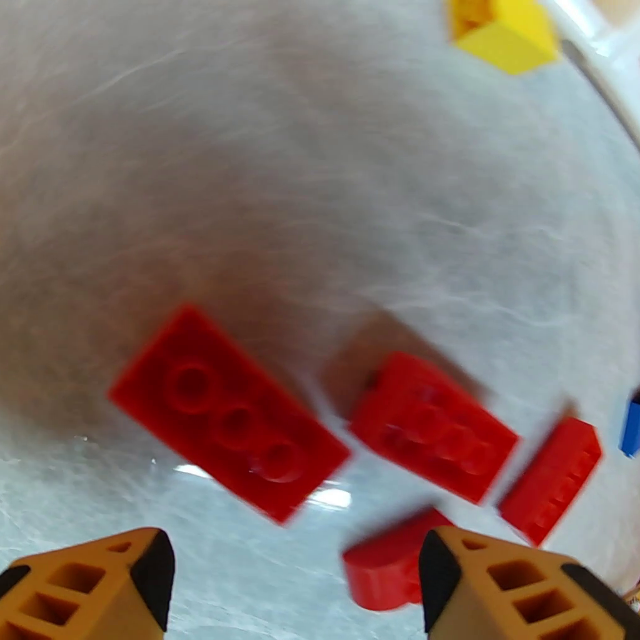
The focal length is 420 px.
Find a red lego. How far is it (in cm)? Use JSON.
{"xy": [195, 390], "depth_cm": 10.5}
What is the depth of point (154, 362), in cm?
10.0
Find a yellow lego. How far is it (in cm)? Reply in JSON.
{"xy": [511, 34], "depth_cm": 10.8}
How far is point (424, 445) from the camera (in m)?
0.127
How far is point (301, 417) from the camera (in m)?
0.112
